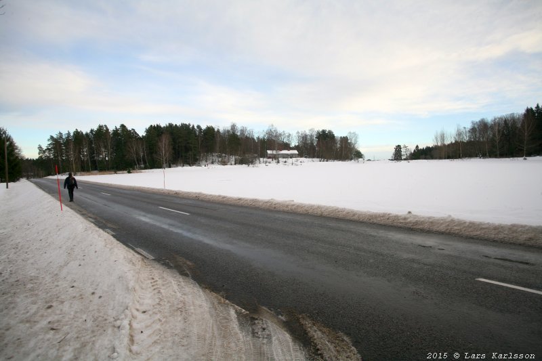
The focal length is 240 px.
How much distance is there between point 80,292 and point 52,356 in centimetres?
164

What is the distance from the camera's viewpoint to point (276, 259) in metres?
5.37

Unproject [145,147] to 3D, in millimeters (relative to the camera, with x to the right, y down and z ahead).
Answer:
(-38962, -10292, 75938)

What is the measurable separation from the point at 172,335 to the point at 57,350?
3.82 ft

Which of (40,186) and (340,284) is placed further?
(40,186)

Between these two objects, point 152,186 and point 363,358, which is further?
point 152,186

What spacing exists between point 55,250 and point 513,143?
88630 millimetres

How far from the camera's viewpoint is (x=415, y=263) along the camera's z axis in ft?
16.3

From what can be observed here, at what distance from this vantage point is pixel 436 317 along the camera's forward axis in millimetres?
3178

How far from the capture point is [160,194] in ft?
69.3

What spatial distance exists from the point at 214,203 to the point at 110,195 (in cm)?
1146

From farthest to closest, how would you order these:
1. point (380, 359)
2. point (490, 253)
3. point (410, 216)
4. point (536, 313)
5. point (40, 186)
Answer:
1. point (40, 186)
2. point (410, 216)
3. point (490, 253)
4. point (536, 313)
5. point (380, 359)

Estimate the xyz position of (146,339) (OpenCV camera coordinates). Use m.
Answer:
(-1.43, 1.83, 2.81)

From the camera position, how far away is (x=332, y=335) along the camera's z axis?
2.88m

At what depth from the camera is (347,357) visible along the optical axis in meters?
2.55

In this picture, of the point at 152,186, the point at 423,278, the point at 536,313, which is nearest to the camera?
the point at 536,313

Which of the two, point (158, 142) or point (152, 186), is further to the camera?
point (158, 142)

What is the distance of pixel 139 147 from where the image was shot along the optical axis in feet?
240

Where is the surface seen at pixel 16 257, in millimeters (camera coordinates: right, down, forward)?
(-6333, 1906, 6098)

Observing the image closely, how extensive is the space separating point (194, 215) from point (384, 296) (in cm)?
862

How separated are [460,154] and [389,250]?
313 ft

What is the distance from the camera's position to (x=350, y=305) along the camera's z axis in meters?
3.53

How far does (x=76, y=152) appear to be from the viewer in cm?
7869
